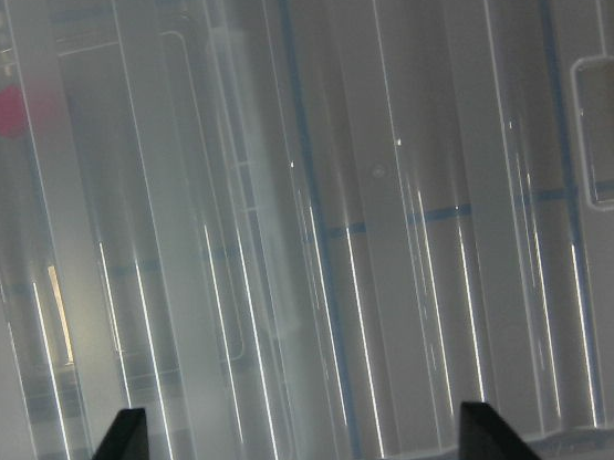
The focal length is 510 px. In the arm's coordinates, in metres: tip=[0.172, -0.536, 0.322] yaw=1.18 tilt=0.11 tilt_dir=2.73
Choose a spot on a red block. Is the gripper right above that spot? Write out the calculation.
Red block: pixel (6, 110)
Spot straight below the gripper: (276, 290)
Gap right in the image ≈ -0.242 m
Gap up in the image ≈ 0.174 m
Image right, in the arm's axes = (cos(yaw), sin(yaw)) = (cos(1.18), sin(1.18)) = (0.381, 0.925)
Image up, in the arm's axes = (-sin(yaw), cos(yaw)) = (-0.925, 0.381)
Move = gap right * image right + gap up * image up = -0.242 * (0.381, 0.925) + 0.174 * (-0.925, 0.381) = (-0.253, -0.158) m
New position = tip + move = (0.172, -0.536) + (-0.253, -0.158) = (-0.081, -0.694) m
Distance to move = sqrt((-0.253)^2 + (-0.158)^2) = 0.298 m
Lined up (within 0.02 m)? 0.298 >= 0.02, so no
